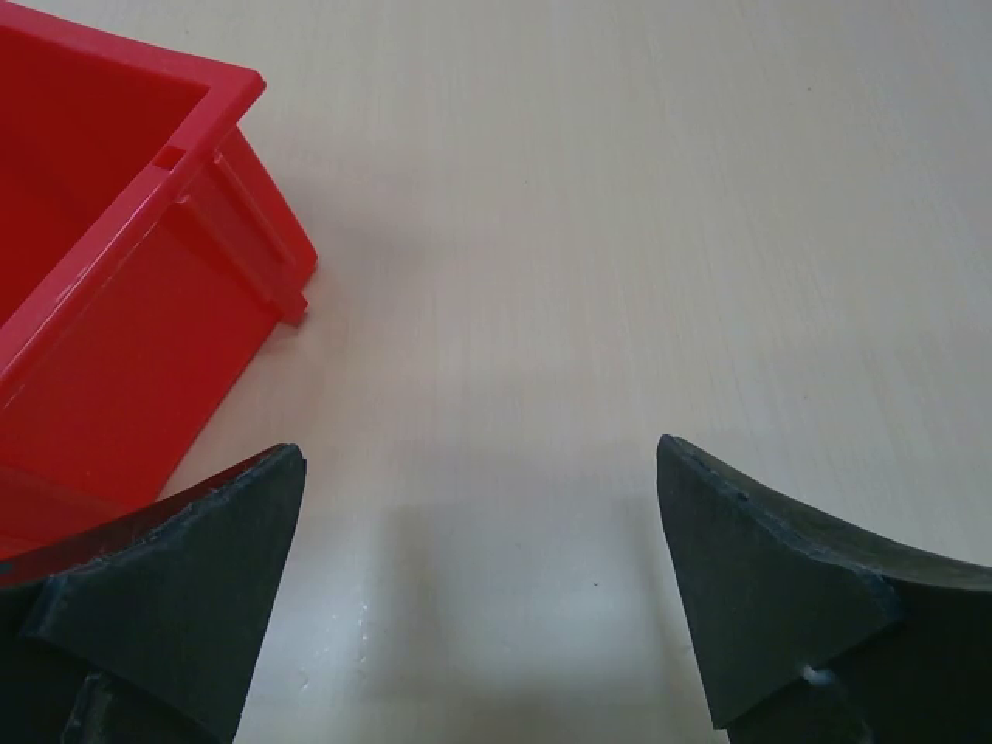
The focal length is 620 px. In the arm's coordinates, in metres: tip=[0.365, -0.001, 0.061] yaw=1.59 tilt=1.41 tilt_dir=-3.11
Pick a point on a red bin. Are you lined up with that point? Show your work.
Red bin: at (157, 254)
Spot straight below the gripper: (497, 507)
Error right in the image ~ -0.084 m
Error up in the image ~ 0.054 m
Image right, in the arm's axes = (cos(yaw), sin(yaw)) = (cos(1.59), sin(1.59)) = (-0.019, 1.000)
Image up, in the arm's axes = (-sin(yaw), cos(yaw)) = (-1.000, -0.019)
Move = error right * image right + error up * image up = -0.084 * (-0.019, 1.000) + 0.054 * (-1.000, -0.019) = (-0.052, -0.085) m
Target = tip + move = (0.365, -0.001) + (-0.052, -0.085) = (0.313, -0.086) m
Length of the move = sqrt((-0.052)**2 + (-0.085)**2) = 0.100 m
Lined up (within 0.02 m)? 0.100 >= 0.02, so no
